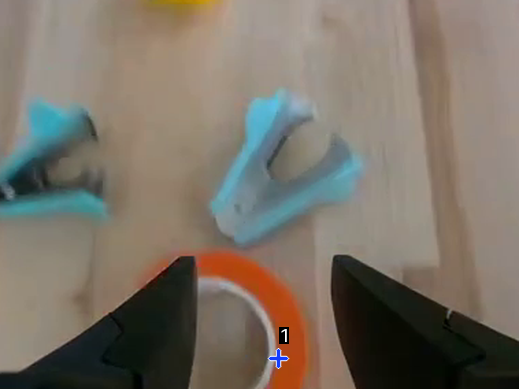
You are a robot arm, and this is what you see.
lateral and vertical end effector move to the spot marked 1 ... right by 1 centimetre, down by 4 centimetres
